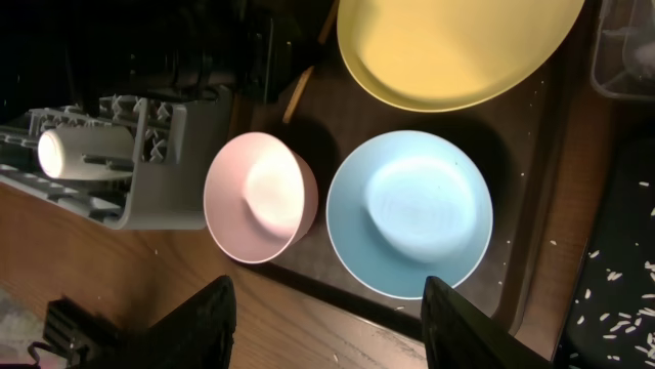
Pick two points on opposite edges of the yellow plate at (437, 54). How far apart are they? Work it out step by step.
True size ≈ 15.8 cm
Edge pixels: (342, 55), (549, 55)
Size in pixels = 549 - 342 = 207 px
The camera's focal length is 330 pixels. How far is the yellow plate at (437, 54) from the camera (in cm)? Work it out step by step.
Depth = focal length · true size / size in pixels = 330 · 15.8 / 207 = 25.2 cm
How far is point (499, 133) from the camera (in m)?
0.250
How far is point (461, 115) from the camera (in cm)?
26.5
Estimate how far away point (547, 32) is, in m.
0.230
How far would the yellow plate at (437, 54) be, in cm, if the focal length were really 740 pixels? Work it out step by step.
Depth = focal length · true size / size in pixels = 740 · 15.8 / 207 = 56.5 cm
